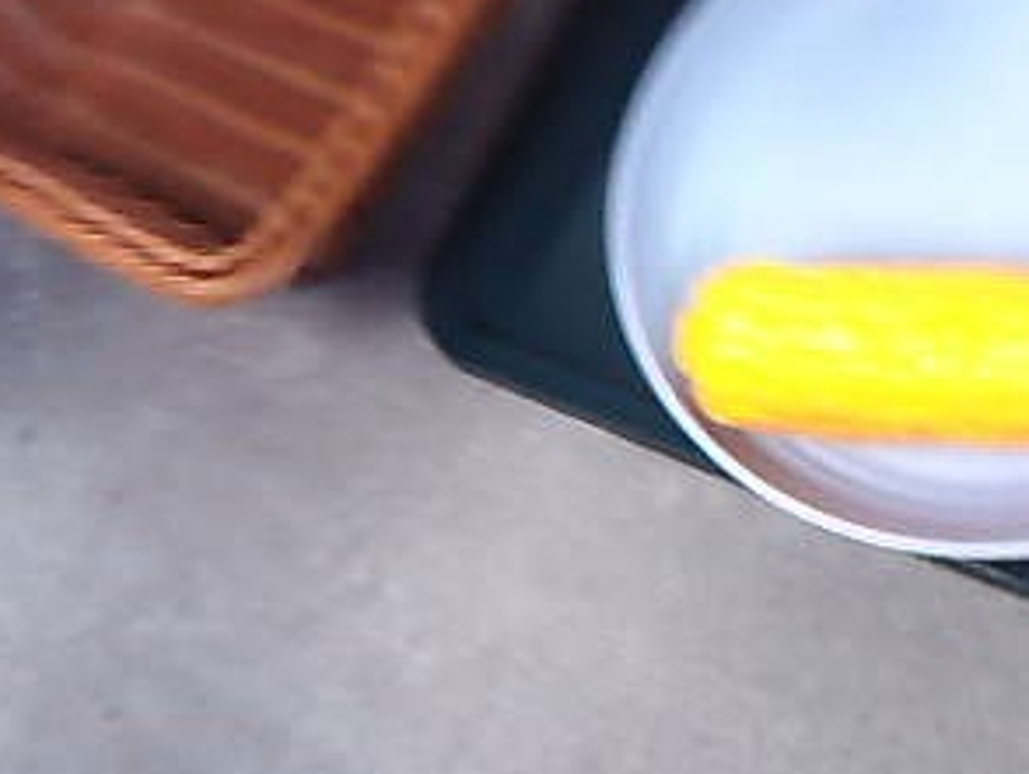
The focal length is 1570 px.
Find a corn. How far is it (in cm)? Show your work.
Position in the image: (978, 351)
Edge pixels: (981, 267), (981, 446)
Size in the image = 446 - 267 = 179 px
Physical size ≈ 4.2 cm
Distance = focal length · physical size / size in the image = 1570 · 4.2 / 179 = 36.8 cm
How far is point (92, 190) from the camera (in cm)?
46.6
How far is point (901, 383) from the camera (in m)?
0.37
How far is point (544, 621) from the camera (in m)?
0.42
